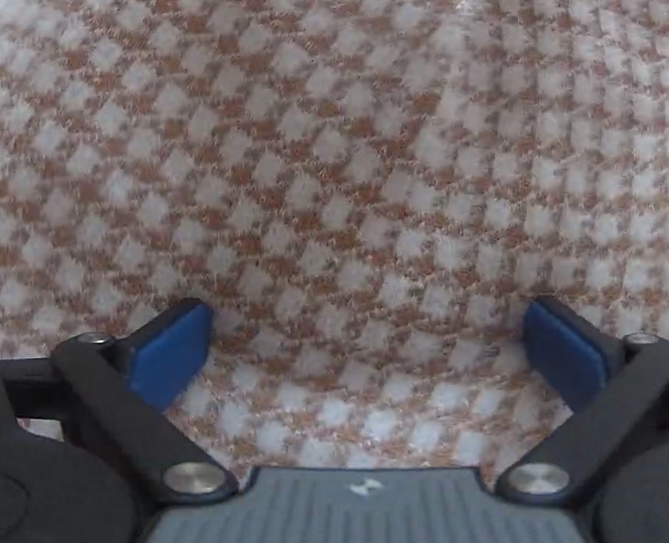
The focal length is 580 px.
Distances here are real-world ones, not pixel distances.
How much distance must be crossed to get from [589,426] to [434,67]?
9.4 cm

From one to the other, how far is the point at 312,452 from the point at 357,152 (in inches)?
2.77

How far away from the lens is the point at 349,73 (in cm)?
13.2

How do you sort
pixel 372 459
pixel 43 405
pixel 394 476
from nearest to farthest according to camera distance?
pixel 394 476 < pixel 43 405 < pixel 372 459

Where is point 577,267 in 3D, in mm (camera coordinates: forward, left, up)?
(130, -57, 0)

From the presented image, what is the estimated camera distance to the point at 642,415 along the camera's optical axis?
0.070 metres

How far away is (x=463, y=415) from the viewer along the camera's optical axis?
131 mm

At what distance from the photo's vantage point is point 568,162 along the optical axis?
5.18 inches

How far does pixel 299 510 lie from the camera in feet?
0.188

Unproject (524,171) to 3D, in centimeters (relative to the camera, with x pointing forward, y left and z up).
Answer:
(13.3, -4.6, 2.3)

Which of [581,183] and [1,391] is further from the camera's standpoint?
[581,183]

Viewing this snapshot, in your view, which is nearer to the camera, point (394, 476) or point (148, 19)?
point (394, 476)

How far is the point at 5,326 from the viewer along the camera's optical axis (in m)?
0.128

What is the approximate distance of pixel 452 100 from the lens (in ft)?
0.435

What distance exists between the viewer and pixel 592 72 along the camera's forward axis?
0.432ft

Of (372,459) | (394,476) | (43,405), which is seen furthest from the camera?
(372,459)

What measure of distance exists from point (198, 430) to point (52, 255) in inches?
2.14

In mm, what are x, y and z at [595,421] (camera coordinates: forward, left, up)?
(69, -33, -21)

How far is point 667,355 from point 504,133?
2.79 inches

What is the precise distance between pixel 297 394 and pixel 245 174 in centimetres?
5.3

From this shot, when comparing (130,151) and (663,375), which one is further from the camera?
(130,151)

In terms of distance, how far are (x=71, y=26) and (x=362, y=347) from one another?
111mm

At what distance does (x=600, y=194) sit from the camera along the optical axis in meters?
0.130
